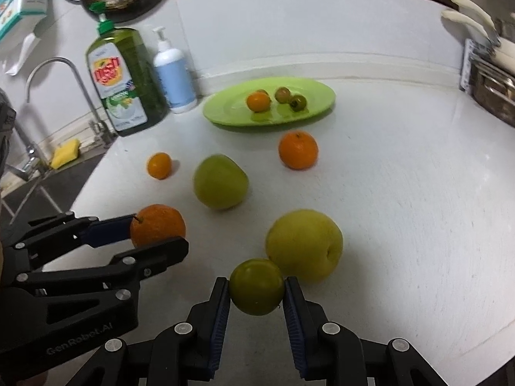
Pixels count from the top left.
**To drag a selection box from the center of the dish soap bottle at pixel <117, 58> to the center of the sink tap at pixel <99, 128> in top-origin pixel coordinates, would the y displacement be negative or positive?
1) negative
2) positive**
2)

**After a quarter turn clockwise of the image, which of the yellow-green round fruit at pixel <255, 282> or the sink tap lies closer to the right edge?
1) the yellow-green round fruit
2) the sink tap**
2)

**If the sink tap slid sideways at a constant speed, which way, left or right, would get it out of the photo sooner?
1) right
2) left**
2)

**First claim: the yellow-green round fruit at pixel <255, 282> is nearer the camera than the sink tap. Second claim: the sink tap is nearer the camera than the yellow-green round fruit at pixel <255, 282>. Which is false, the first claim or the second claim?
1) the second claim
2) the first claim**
1)

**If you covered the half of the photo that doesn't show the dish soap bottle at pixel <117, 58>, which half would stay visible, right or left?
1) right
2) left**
2)

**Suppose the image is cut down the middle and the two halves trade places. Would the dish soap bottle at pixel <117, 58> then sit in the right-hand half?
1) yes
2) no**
1)

